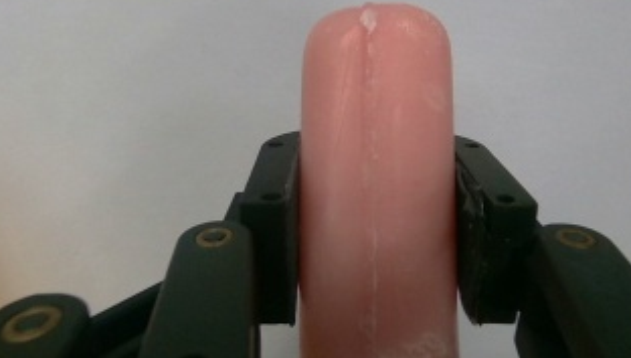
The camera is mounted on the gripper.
**Question:** What depth does the camera see pixel (x=609, y=90) at in cm?
**Answer:** 17.3

**Question:** At what distance from the camera does pixel (x=545, y=122) appear in cm?
**Answer:** 17.2

**Question:** What's the distance from my viewpoint to pixel (x=543, y=124) in cm?
**Answer:** 17.1

**Question:** Find the real distance, not the image one, between pixel (x=545, y=122) and pixel (x=300, y=73). Give it in cm.
**Answer:** 10.1

**Question:** Say the depth of pixel (x=215, y=179). Give it in cm.
**Answer:** 17.3

